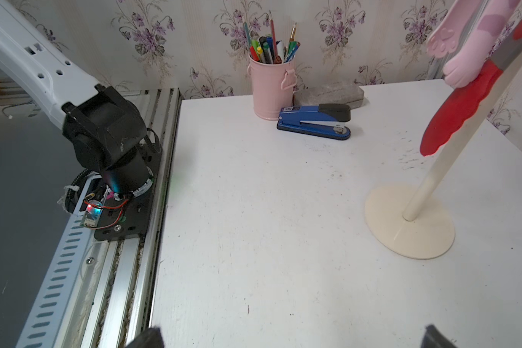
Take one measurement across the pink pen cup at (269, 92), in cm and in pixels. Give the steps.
Actual span ≈ 10.7 cm
Opposite edges: (268, 119), (272, 64)
Apparent span = √((272 − 268)² + (119 − 64)²) = 55 px
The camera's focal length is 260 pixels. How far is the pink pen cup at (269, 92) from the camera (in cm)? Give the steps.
Distance = focal length × actual span / apparent span = 260 × 10.7 / 55 = 50.6 cm
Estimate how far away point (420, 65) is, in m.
0.731
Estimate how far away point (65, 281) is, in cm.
33.6
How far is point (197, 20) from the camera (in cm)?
56.0
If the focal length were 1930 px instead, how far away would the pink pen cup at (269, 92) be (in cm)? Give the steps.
Distance = focal length × actual span / apparent span = 1930 × 10.7 / 55 = 375.5 cm
